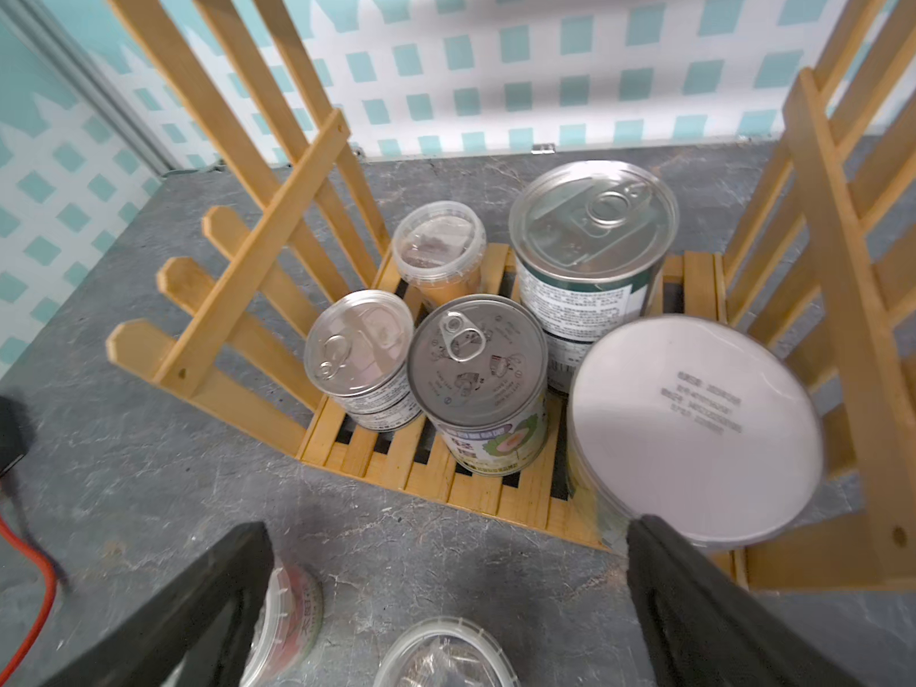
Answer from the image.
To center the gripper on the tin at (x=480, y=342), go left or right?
right
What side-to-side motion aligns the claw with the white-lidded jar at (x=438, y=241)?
0.9 cm to the left
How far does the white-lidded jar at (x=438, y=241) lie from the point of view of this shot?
approximately 28.7 cm
